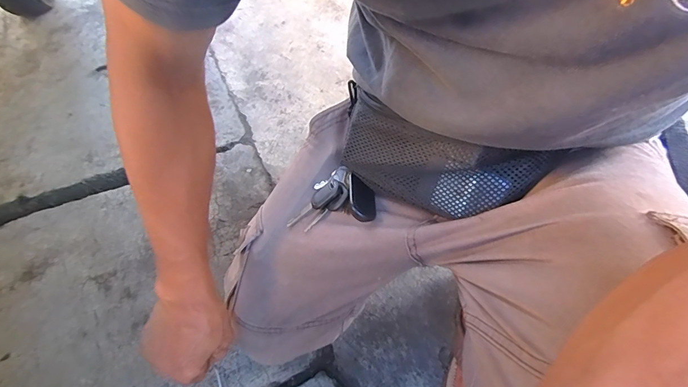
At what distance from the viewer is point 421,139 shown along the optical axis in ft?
1.045

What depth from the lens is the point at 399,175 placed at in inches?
13.70

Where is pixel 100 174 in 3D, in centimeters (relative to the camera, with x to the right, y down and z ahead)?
(-51.6, -4.0, 80.9)

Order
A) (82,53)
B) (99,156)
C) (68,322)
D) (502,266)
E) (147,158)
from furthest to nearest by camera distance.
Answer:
(82,53)
(99,156)
(68,322)
(147,158)
(502,266)

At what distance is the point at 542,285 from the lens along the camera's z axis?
224 mm

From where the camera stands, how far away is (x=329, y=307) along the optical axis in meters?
0.421

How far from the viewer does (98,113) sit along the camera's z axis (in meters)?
0.921

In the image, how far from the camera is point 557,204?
26.7 centimetres

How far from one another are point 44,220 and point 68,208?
0.043 meters

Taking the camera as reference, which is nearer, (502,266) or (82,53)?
(502,266)

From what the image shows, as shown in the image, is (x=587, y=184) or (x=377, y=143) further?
(x=377, y=143)

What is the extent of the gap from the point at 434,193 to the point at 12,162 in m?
0.940

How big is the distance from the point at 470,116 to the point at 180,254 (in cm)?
28.6

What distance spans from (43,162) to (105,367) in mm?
518

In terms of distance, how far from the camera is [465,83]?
0.253 metres

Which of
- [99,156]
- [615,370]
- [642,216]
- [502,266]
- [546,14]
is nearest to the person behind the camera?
[615,370]

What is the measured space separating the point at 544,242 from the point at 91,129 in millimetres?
978

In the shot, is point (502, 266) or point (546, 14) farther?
point (502, 266)

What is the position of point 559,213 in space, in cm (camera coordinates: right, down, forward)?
(15.3, 1.4, 25.8)

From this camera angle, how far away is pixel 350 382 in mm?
529

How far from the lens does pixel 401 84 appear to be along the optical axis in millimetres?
289

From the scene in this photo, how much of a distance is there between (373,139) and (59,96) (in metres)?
0.983

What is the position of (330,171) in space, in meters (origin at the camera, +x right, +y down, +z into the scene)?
(-0.014, -0.025, 0.419)
